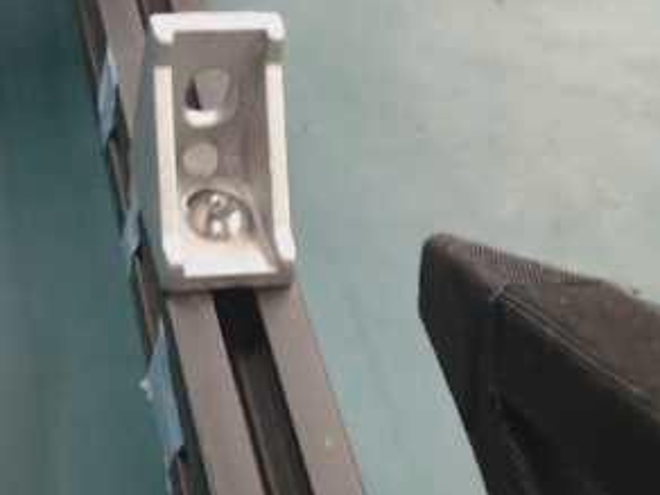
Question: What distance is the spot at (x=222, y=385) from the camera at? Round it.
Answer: 19 centimetres.

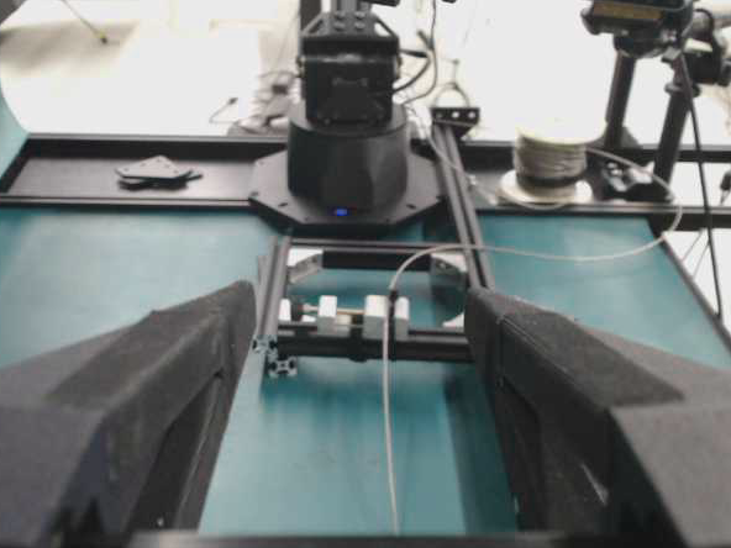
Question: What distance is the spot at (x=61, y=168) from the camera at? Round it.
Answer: 86 centimetres.

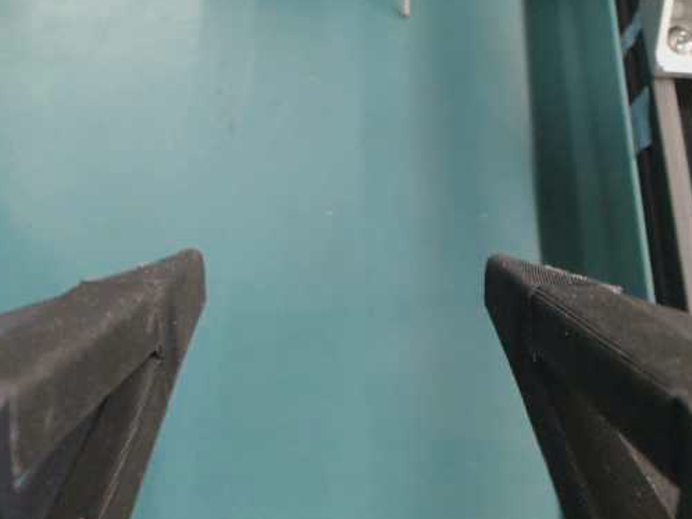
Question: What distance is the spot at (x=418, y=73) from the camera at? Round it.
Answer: 30 centimetres.

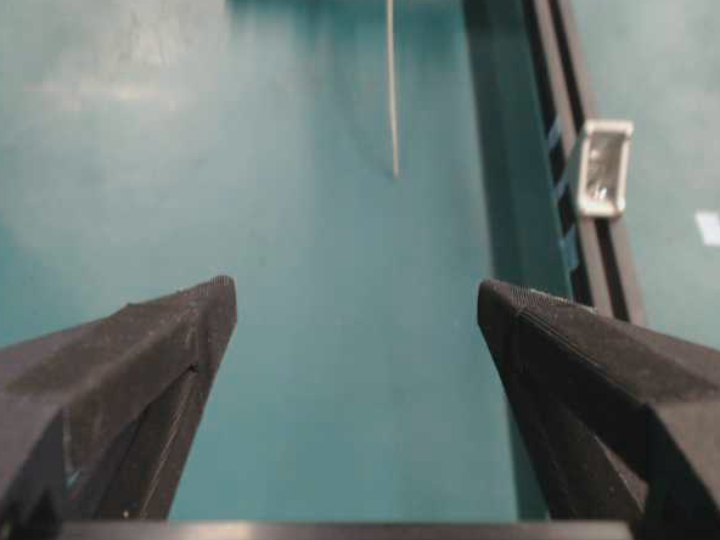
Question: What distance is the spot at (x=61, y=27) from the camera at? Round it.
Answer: 41 centimetres.

